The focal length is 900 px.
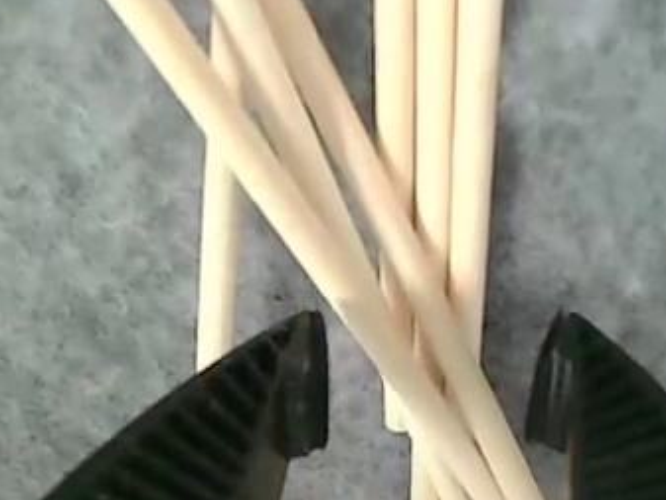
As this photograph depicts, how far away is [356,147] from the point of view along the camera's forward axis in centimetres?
12.6

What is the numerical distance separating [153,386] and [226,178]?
5.7 cm

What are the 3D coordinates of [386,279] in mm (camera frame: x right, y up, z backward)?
(8, -5, -141)

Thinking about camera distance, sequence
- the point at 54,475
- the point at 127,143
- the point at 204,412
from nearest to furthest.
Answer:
1. the point at 204,412
2. the point at 127,143
3. the point at 54,475

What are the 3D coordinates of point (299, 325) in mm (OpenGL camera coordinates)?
(-5, -11, -128)

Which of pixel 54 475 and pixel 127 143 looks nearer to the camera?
pixel 127 143

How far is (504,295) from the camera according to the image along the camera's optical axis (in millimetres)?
145

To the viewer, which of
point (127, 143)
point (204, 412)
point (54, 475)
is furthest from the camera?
point (54, 475)

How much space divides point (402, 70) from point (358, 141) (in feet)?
0.038

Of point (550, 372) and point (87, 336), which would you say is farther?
point (87, 336)

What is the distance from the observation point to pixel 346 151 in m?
0.126

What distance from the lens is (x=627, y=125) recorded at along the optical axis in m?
0.124

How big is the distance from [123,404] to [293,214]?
84 millimetres

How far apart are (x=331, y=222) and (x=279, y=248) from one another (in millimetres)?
32

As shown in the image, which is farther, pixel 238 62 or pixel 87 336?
pixel 87 336

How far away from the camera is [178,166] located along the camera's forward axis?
0.152 metres

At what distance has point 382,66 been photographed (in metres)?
0.125

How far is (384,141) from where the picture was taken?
13.1 centimetres

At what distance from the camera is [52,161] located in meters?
0.158

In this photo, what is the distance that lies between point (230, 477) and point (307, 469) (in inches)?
3.13

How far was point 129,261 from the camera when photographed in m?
0.165

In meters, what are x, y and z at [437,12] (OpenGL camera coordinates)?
(0.014, 0.031, -0.116)
